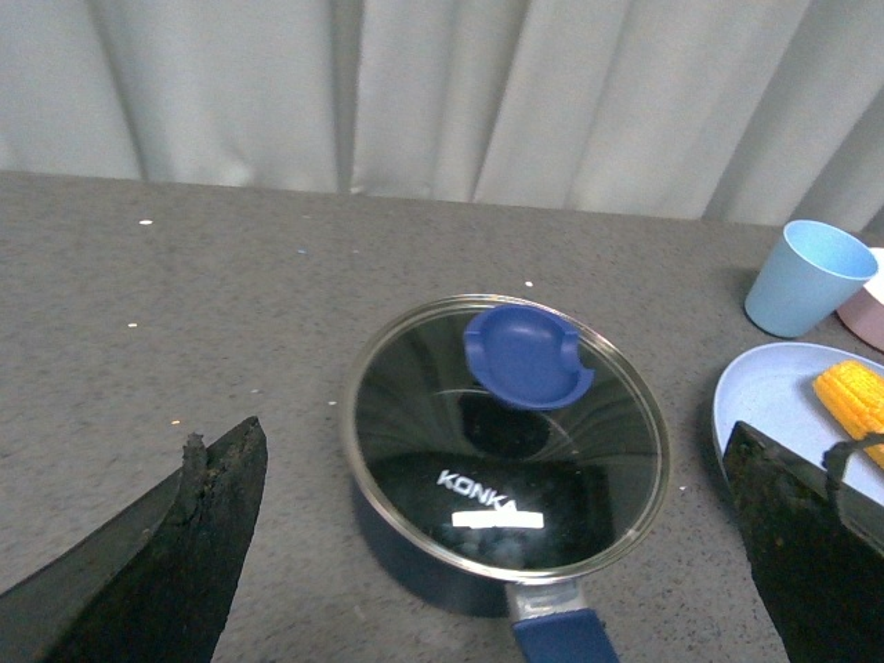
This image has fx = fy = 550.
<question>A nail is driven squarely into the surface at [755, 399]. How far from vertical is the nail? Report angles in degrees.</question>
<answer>12 deg.</answer>
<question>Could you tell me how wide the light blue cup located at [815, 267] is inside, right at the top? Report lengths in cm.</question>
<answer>7.3 cm.</answer>
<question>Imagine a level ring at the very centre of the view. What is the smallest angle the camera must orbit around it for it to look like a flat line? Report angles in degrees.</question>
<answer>45 deg.</answer>
